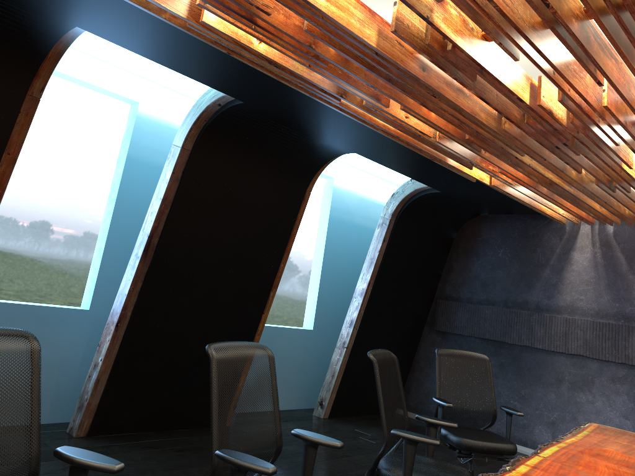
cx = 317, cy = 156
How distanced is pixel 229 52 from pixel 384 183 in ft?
20.0

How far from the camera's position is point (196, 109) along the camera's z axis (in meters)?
4.99

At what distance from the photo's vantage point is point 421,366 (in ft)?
26.7

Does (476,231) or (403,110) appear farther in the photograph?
(476,231)

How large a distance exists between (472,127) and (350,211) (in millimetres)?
4544

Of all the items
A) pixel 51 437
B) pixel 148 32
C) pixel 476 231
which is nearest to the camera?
pixel 148 32

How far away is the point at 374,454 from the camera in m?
5.75

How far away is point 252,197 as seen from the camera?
5.61 meters

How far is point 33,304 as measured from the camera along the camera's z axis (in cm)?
518

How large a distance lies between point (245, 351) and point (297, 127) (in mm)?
2665

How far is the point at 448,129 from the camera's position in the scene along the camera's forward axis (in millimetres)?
4274

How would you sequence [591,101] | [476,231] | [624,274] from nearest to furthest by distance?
[591,101] < [624,274] < [476,231]

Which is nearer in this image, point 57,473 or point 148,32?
point 148,32

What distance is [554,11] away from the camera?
2450 millimetres

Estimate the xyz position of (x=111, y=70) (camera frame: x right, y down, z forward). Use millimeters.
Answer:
(-2192, -919, 5798)

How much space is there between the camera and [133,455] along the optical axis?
4.58 m

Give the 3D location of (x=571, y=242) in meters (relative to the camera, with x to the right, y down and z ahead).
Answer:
(3.36, 1.13, 7.20)

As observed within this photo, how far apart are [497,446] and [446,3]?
366 cm

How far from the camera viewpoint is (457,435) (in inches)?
179

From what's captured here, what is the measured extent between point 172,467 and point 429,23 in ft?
13.3

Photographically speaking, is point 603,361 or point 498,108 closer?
point 498,108

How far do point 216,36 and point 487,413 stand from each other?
412 cm

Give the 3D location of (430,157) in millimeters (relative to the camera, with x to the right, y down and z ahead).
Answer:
(1053, 6, 5087)
